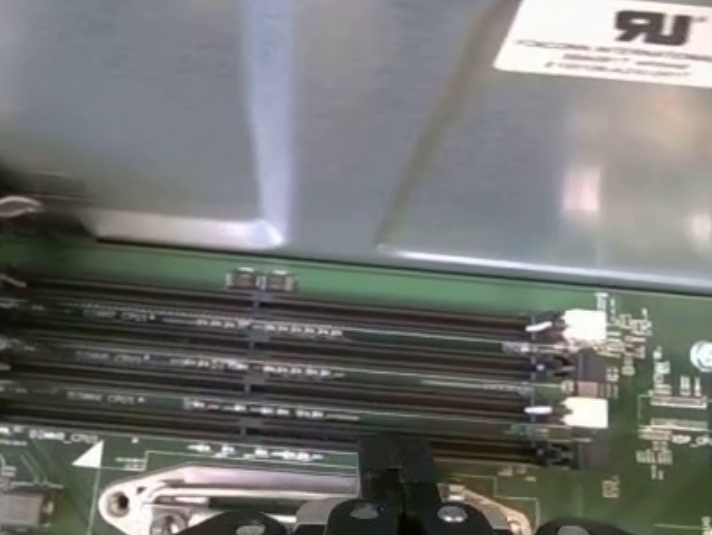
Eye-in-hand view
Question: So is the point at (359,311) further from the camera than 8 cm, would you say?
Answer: Yes.

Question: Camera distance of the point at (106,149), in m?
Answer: Maybe 0.134 m.

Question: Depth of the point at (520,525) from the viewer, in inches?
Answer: Somewhere near 6.9 in.

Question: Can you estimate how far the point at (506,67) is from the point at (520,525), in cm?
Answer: Looks like 12.5 cm.

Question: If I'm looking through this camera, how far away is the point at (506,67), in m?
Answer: Roughly 0.087 m from the viewpoint.

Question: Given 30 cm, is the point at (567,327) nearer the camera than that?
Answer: Yes.

